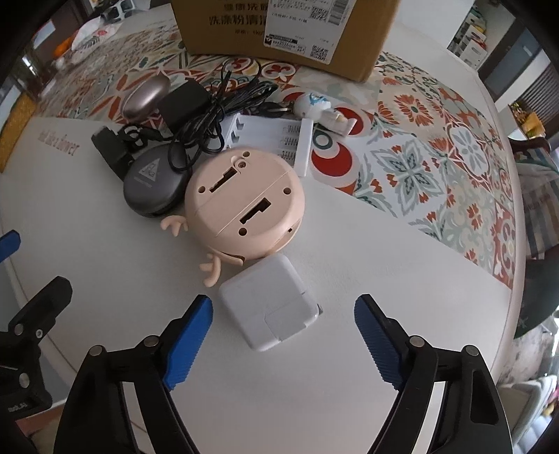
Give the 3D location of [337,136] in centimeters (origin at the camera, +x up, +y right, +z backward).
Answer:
(8.6, 4.5, -16.0)

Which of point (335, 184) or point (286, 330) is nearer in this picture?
point (286, 330)

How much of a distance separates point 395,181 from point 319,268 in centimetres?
9.6

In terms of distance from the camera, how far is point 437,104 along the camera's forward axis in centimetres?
18.2

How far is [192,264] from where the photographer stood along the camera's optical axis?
0.14m

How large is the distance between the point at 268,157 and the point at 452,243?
16.7 centimetres

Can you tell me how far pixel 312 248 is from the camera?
0.14 meters

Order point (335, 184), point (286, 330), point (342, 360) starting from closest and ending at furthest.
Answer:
point (286, 330)
point (342, 360)
point (335, 184)

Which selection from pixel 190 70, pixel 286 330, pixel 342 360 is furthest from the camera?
pixel 190 70

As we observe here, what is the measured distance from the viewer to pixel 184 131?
0.406ft

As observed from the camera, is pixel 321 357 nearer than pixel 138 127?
Yes

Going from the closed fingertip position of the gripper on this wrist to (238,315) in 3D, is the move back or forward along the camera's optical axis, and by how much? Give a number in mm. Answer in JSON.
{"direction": "back", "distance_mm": 24}

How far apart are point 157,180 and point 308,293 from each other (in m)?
0.12

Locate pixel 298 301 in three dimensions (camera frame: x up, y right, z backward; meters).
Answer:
(-0.031, 0.008, -0.107)

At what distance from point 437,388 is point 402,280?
0.12m

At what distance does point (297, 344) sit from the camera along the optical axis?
5.06 inches

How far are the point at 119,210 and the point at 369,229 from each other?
0.20m

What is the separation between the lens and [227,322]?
0.13 metres

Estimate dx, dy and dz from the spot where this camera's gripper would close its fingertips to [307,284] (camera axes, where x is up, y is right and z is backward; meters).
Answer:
(0.008, 0.015, -0.007)

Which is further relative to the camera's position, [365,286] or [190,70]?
[190,70]

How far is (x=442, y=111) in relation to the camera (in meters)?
0.18

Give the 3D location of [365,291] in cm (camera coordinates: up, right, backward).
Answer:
(-3.5, 5.6, -13.7)

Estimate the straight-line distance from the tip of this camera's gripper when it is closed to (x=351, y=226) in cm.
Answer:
6.8

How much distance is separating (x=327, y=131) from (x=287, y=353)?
0.17m

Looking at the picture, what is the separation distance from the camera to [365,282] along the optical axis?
138 millimetres

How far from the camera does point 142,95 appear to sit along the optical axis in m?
0.14

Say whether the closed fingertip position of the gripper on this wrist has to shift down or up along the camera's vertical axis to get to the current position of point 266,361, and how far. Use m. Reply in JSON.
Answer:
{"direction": "down", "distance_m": 0.043}
